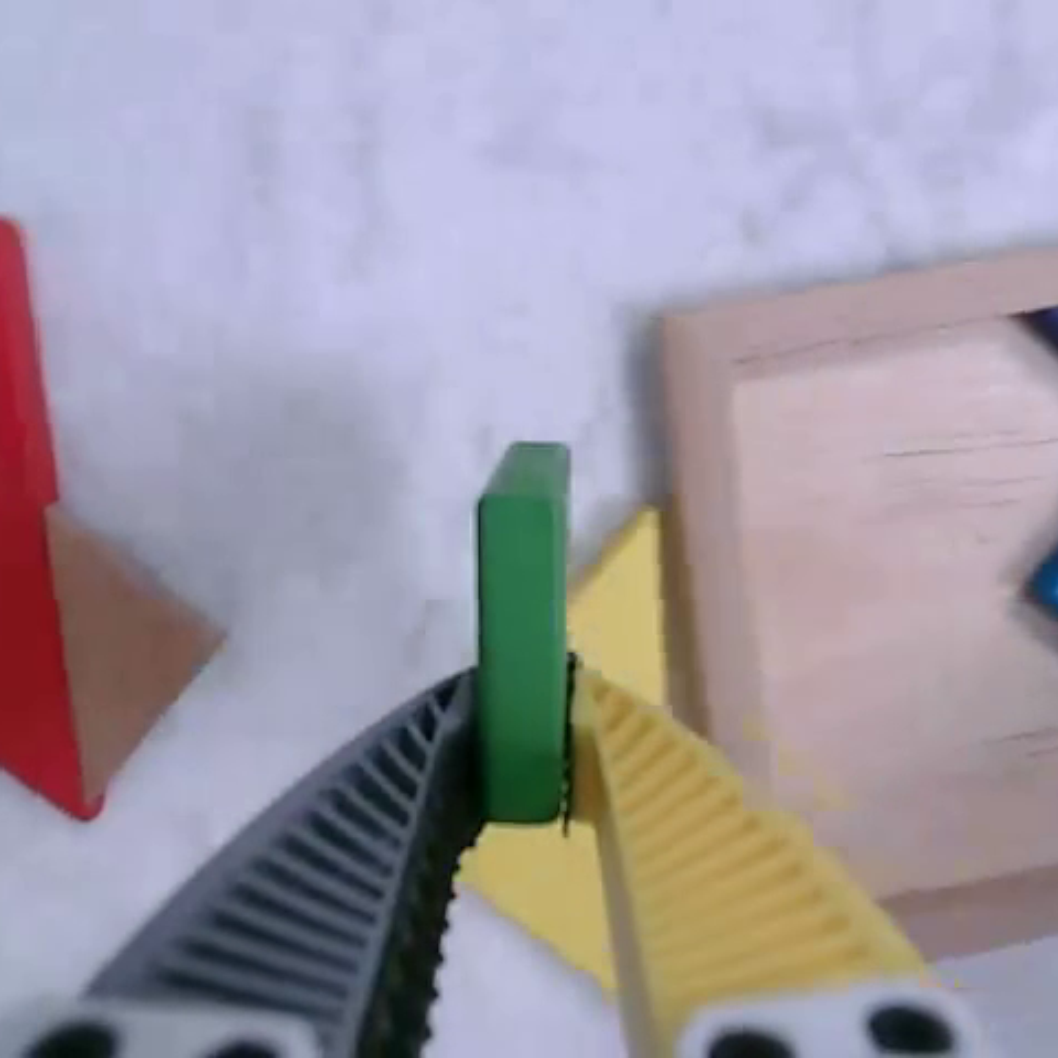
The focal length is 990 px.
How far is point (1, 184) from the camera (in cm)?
15.5
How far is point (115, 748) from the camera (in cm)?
15.8
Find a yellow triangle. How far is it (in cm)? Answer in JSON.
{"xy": [622, 629], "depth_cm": 16.4}
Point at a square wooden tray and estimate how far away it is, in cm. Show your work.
Position in the image: (710, 598)
Endpoints: (964, 263), (1016, 940)
Size in the image = √((1016 - 964)² + (940 - 263)²) = 679 px
Actual size ≈ 11.8 cm
Distance = focal length × actual size / size in the image = 990 × 11.8 / 679 = 17.2 cm
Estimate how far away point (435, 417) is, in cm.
16.4
